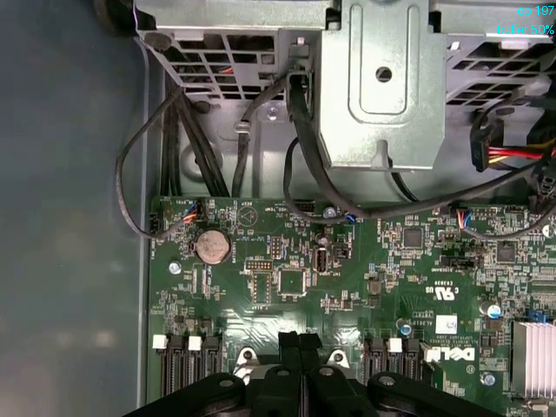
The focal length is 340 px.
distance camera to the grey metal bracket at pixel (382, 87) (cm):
13.0
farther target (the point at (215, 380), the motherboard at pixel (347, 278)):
motherboard at pixel (347, 278)
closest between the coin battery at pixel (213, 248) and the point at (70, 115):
point at (70, 115)
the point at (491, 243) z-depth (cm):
21.1
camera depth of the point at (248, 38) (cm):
14.2
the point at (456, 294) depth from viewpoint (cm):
21.1
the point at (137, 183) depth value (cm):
19.7
